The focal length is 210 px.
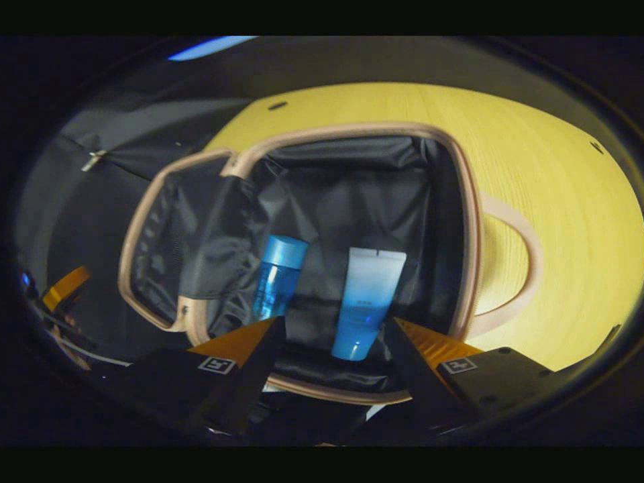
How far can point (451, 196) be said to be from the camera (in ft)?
0.51

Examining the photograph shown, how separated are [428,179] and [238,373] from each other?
10.26 inches

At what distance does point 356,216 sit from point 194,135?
0.53m

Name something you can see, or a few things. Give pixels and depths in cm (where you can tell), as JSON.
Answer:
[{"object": "suitcase", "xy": [463, 201], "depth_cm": 13.3}, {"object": "blue-and-white tube", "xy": [365, 298]}, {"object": "yellow wooden table", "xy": [557, 201]}, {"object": "blue bottle", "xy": [278, 276]}]

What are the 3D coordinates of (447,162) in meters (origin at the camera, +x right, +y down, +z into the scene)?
(0.122, -0.093, 0.155)

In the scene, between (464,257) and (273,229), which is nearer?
(464,257)

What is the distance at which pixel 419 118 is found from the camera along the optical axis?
286 mm

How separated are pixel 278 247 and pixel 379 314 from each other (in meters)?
0.12

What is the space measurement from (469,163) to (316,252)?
19.8cm

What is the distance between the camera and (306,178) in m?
0.25

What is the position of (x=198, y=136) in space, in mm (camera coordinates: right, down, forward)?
(-350, -348, 397)

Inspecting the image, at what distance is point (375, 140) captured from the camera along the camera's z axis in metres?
0.19

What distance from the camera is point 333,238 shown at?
22.9cm

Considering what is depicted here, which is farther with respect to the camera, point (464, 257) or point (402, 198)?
point (402, 198)

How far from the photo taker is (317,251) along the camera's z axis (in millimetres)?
231

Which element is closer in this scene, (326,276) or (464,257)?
(464,257)

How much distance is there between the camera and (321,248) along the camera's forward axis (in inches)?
9.07

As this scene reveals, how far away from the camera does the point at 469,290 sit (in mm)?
109
